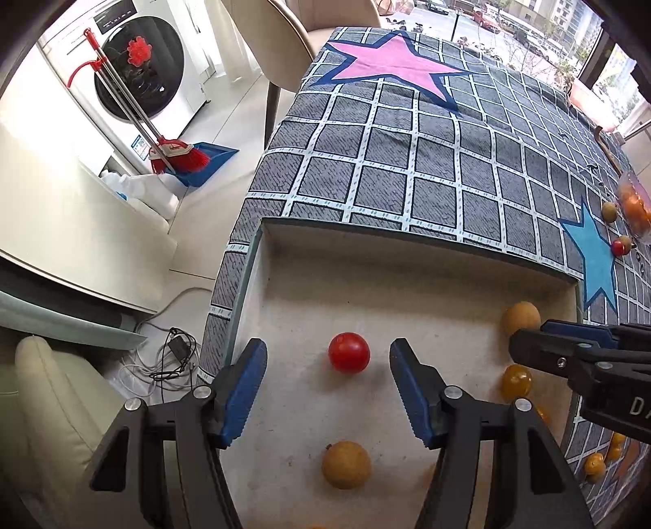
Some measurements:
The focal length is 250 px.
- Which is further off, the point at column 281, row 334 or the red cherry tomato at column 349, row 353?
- the point at column 281, row 334
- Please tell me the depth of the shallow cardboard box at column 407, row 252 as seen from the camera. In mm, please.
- 130 millimetres
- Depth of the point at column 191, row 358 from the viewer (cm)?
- 66.2 centimetres
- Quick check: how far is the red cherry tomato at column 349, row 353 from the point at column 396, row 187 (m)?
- 0.118 metres
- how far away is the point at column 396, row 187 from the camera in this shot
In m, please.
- 0.166 metres
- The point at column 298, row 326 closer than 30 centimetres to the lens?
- yes
